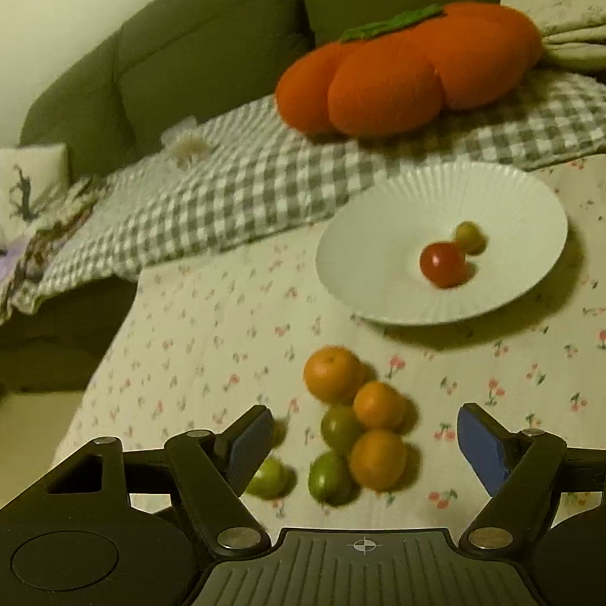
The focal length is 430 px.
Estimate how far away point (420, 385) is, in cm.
28.6
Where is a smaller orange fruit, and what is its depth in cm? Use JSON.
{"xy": [379, 404], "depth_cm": 25.5}
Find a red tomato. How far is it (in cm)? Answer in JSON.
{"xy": [443, 263], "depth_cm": 31.9}
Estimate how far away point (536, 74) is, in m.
0.487
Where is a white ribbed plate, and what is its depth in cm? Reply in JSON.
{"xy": [370, 248], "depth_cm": 37.7}
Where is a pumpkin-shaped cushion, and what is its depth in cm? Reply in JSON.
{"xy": [386, 85], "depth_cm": 39.5}
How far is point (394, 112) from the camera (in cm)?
40.8
